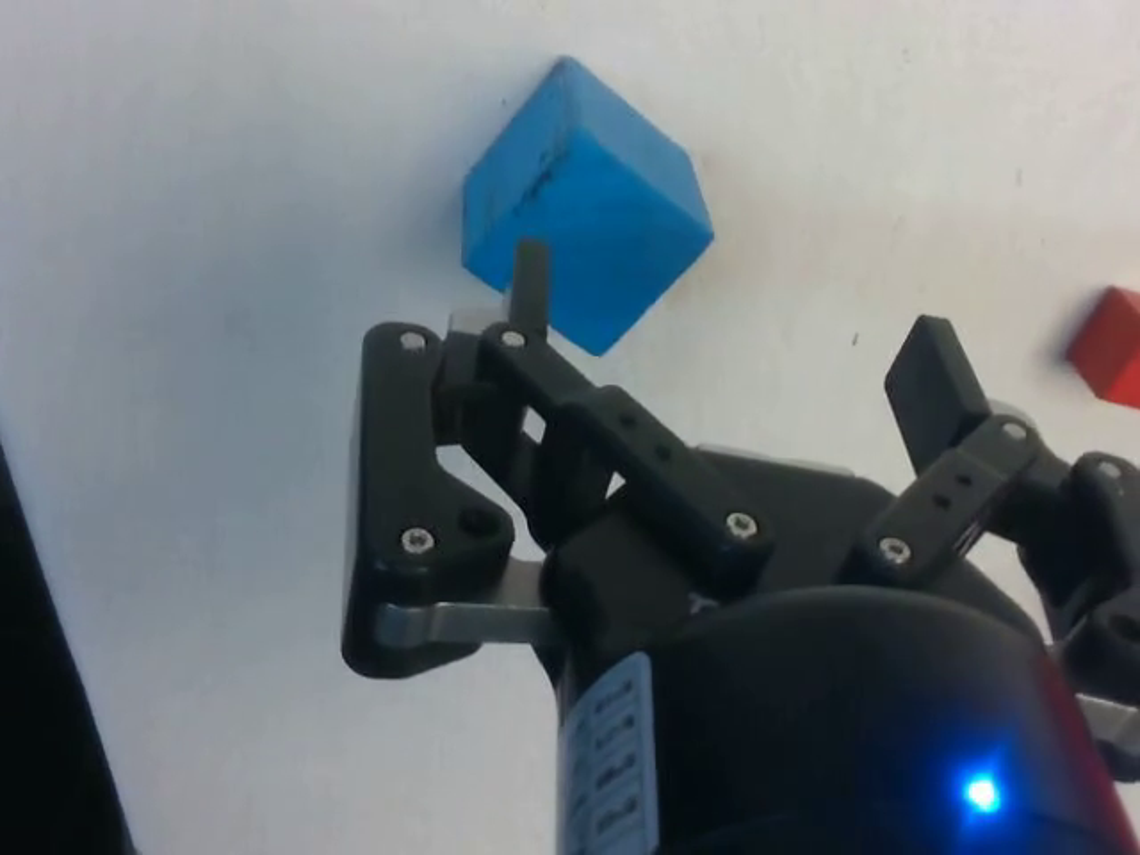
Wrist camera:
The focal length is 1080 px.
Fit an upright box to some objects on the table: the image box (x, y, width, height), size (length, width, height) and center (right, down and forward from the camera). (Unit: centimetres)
1. blue block: [463, 59, 249, 295], [5.1, 5.0, 5.3], [0.4, -6.5, 30.7] cm

